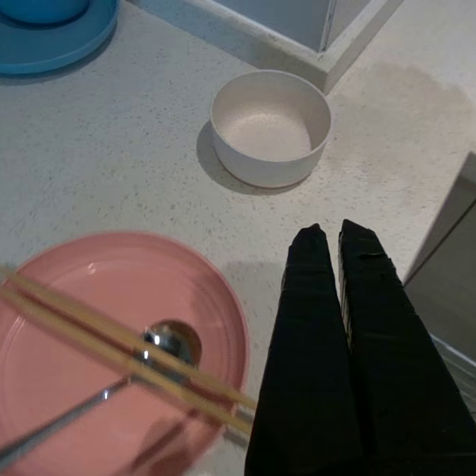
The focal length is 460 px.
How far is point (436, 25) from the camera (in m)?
0.62
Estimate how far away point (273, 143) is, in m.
0.48
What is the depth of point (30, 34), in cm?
51.9
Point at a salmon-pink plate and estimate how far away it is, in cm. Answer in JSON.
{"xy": [39, 368], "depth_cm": 33.9}
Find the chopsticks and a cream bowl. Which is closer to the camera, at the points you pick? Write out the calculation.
Chopsticks: pixel (112, 347), depth ≈ 35.0 cm
Cream bowl: pixel (269, 127), depth ≈ 48.9 cm
Compare the depths: 35.0 < 48.9
Closer to the camera: chopsticks
